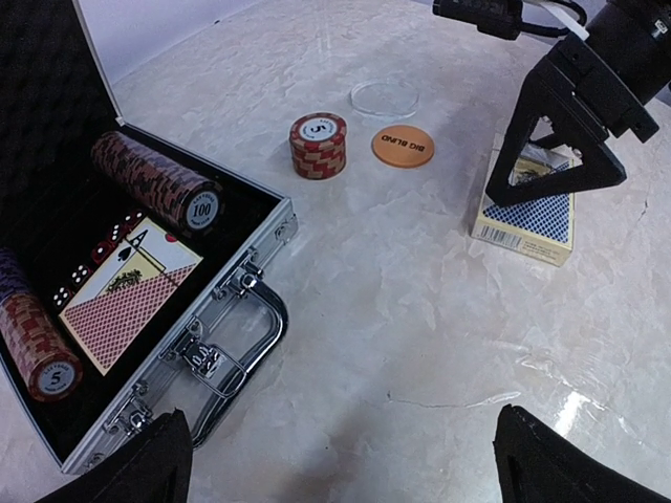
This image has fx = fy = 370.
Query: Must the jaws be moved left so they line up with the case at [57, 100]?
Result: yep
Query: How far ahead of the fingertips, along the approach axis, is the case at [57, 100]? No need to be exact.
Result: Around 19 cm forward.
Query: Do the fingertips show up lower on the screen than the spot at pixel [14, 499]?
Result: Nope.
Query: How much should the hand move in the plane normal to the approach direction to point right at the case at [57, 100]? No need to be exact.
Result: Shift 23 cm left and 10 cm up.
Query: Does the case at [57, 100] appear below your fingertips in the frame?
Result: Nope.
